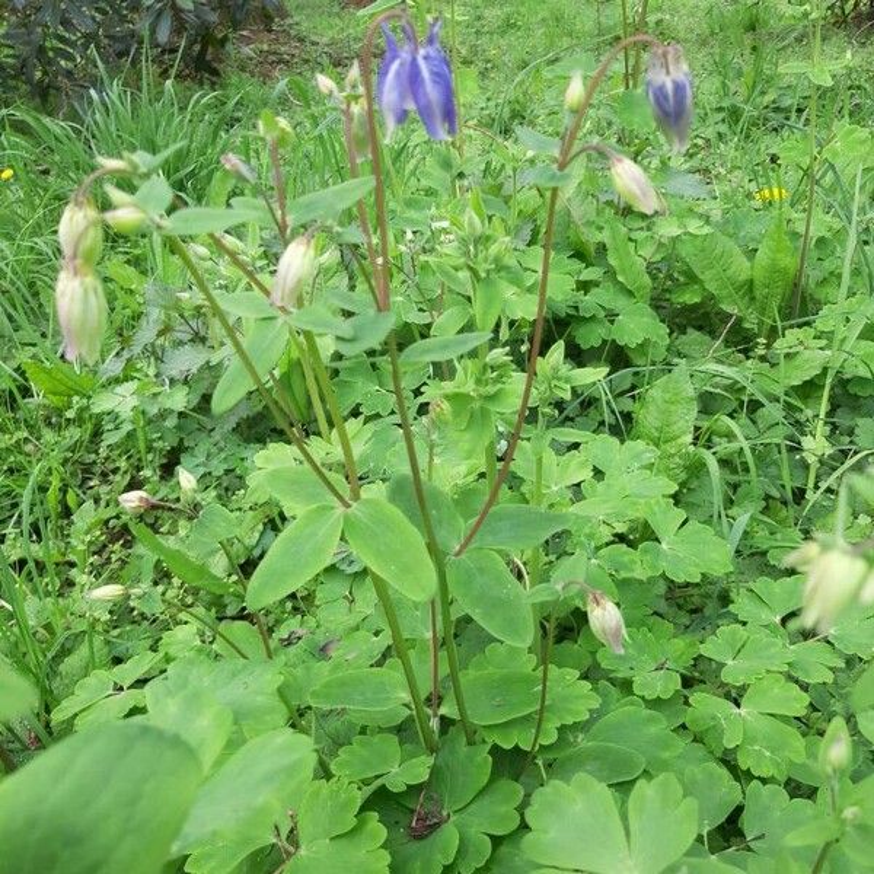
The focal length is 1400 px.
**What's the camera's distance to the green leaf seen at 246,801 in centimeters? Number only.**
44.0

**What's the z-distance of the slender stem seen at 545,283 from the camera in centimeters? Number only.**
61.7

**Between the clover-like leaf seen at 602,829 and pixel 625,743, which is nearer the lens?**
clover-like leaf seen at 602,829

**I want to know how far the nodding flower seen at 417,83 is from the camera. (Unit: centimeters) Number only.**
58.8

**Quick check: how far is the clover-like leaf seen at 602,829 from the green leaf seen at 246,801 in centimeters? Number only.**
21.1

